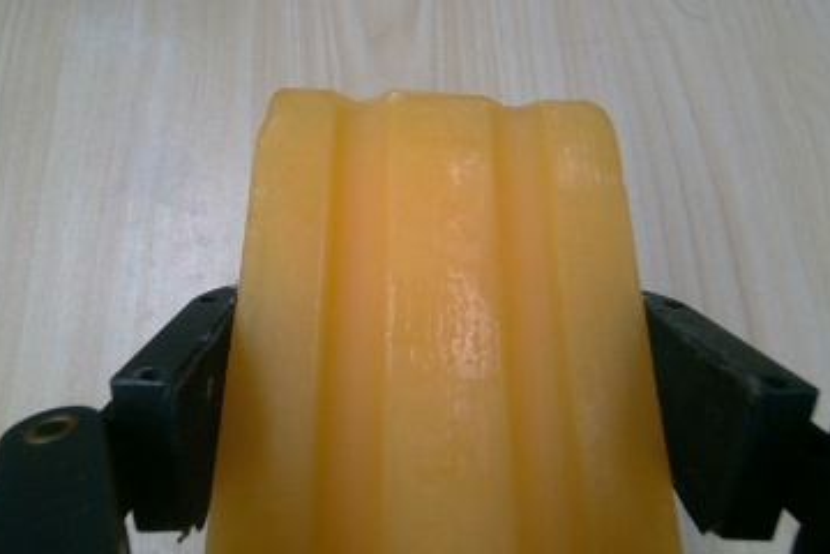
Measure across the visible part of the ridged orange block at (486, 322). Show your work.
Physical span ≈ 6.6 cm
Edges: (236, 322), (644, 322)
Span in the image = 644 - 236 = 408 px
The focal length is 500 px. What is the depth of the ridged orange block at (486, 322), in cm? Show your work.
Depth = focal length * physical span / span in the image = 500 * 6.6 / 408 = 8.1 cm
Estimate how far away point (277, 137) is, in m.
0.089
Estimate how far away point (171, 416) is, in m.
0.063
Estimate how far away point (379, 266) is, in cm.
8.2
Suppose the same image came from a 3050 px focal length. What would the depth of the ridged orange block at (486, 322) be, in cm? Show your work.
Depth = focal length * physical span / span in the image = 3050 * 6.6 / 408 = 49.3 cm
